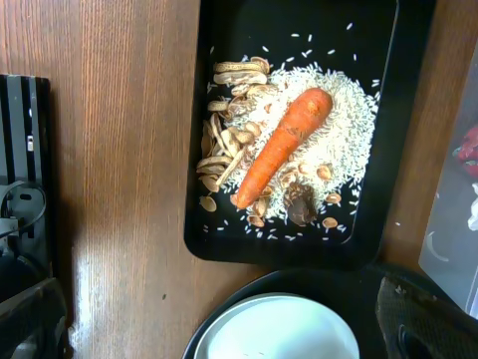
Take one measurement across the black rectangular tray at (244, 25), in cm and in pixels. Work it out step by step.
True size ~ 20.4 cm
Opposite edges: (192, 120), (405, 137)
Size in pixels = sqrt((405 - 192)**2 + (137 - 120)**2) = 214 px
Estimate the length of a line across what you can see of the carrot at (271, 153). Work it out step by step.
True size ~ 12.4 cm
Opposite edges: (237, 193), (325, 92)
Size in pixels = sqrt((325 - 237)**2 + (193 - 92)**2) = 134 px
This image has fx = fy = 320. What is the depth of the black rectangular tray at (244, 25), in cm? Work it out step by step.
Distance = focal length * true size / size in pixels = 320 * 20.4 / 214 = 30.5 cm
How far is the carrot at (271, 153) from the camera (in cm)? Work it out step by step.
Distance = focal length * true size / size in pixels = 320 * 12.4 / 134 = 29.6 cm
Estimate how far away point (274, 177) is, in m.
0.32
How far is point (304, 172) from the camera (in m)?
0.32
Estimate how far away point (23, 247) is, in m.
0.32
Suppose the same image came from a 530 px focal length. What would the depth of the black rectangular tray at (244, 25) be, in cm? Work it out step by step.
Distance = focal length * true size / size in pixels = 530 * 20.4 / 214 = 50.5 cm
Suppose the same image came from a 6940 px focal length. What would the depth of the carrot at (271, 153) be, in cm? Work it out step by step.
Distance = focal length * true size / size in pixels = 6940 * 12.4 / 134 = 642.2 cm
